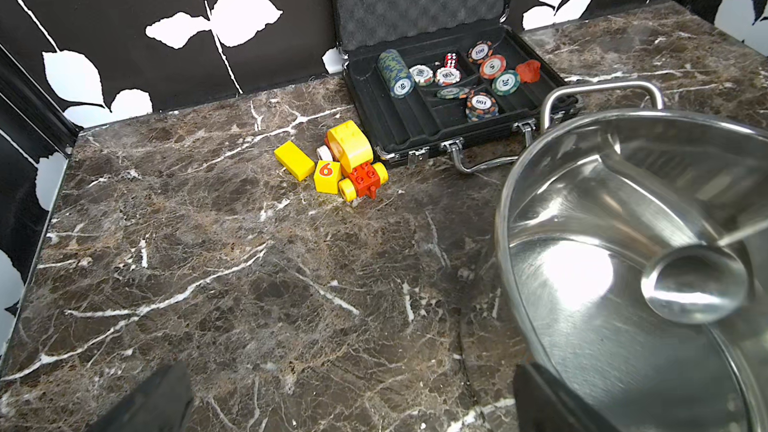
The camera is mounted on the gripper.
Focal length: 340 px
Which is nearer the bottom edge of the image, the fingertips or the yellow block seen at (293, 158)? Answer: the fingertips
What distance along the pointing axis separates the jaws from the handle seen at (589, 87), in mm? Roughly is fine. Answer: 217
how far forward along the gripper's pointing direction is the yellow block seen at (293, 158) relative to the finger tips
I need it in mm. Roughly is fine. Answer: 370
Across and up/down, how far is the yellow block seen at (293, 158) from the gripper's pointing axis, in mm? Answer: left 78, then down 88
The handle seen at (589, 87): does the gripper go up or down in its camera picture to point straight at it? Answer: up
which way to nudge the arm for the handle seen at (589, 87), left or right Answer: right
